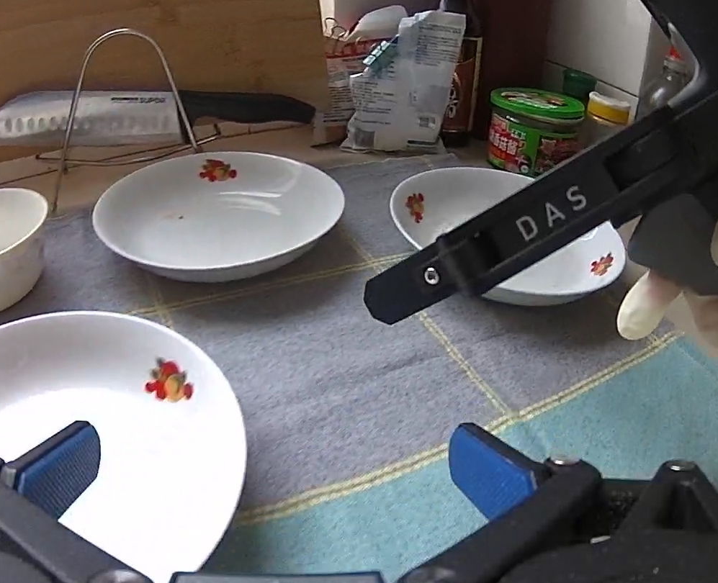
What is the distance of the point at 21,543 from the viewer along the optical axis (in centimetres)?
5.9

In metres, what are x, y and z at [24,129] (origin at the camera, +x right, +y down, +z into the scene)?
(-0.269, -0.136, 0.363)

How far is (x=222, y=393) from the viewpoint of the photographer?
0.221m

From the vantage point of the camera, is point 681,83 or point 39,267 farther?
point 681,83

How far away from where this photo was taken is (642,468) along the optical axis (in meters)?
0.242

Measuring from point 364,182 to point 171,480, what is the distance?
33.7cm

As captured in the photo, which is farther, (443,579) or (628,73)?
(628,73)

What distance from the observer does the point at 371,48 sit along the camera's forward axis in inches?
21.21

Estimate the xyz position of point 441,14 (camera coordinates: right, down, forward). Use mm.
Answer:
(91, -279, 489)

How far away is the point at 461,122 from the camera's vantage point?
0.570 m

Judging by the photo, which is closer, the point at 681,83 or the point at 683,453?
the point at 683,453

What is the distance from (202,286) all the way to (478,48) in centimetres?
39.9

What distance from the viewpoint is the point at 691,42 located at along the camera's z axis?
0.122 meters

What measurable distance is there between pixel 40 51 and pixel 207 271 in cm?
26.2

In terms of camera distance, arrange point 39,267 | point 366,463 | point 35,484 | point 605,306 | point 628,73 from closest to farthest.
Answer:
1. point 35,484
2. point 366,463
3. point 39,267
4. point 605,306
5. point 628,73

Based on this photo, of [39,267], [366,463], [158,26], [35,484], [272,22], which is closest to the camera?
[35,484]

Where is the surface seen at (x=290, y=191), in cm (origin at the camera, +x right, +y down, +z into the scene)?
(-5.3, -7.9, 41.9)

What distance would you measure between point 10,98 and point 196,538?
382 mm

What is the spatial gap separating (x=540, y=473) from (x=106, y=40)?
0.445m

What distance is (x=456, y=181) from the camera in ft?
1.446

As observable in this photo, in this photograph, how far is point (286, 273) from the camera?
0.353 m

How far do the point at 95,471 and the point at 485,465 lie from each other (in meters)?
0.095

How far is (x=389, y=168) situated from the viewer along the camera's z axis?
0.512 meters
